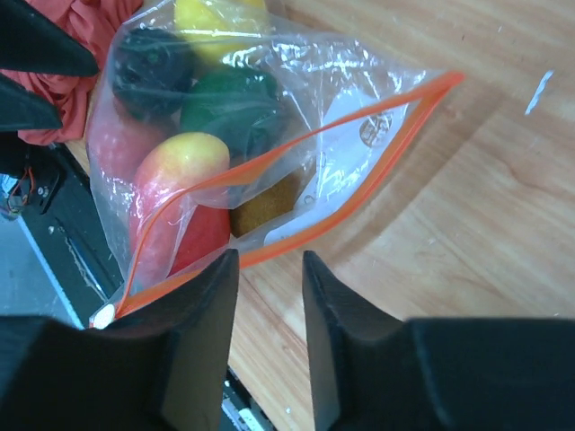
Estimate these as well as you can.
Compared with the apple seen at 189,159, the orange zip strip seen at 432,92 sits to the right in the photo.
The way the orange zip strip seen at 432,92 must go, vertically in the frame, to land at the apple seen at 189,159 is down.
